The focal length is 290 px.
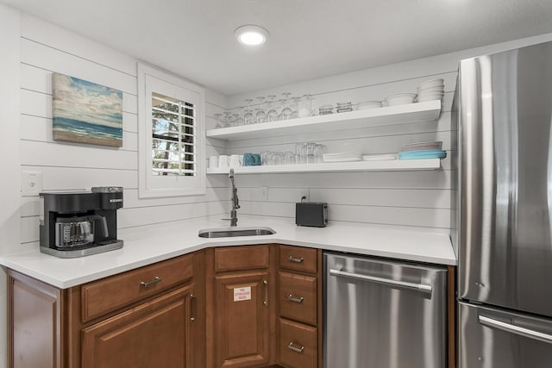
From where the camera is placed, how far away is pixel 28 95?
59.4 inches

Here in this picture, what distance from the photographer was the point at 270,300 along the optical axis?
6.17ft

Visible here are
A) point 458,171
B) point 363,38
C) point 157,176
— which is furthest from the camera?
point 157,176

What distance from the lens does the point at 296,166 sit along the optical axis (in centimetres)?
221

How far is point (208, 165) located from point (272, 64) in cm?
107

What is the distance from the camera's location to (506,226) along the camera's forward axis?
3.97 feet

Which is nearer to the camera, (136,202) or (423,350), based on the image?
(423,350)

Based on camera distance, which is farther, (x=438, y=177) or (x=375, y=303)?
(x=438, y=177)

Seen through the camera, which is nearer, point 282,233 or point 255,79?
point 282,233

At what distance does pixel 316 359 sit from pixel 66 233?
5.12 ft

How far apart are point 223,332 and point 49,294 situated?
996 mm

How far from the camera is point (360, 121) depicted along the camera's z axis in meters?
2.01

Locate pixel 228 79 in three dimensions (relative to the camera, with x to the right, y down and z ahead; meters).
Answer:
(-0.40, -0.89, 2.45)

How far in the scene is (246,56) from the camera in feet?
6.57

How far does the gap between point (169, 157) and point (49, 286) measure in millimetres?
1284

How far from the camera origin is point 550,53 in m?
1.14

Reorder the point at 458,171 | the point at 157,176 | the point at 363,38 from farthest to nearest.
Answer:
the point at 157,176, the point at 363,38, the point at 458,171

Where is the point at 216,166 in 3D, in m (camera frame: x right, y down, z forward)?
(-0.54, -0.16, 2.61)

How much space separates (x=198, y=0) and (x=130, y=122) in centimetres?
100

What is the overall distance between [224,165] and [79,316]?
62.6 inches

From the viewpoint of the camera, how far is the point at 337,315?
1680mm

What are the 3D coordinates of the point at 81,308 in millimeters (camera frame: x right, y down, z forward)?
(-788, 503, 1162)

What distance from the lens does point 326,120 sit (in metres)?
2.05
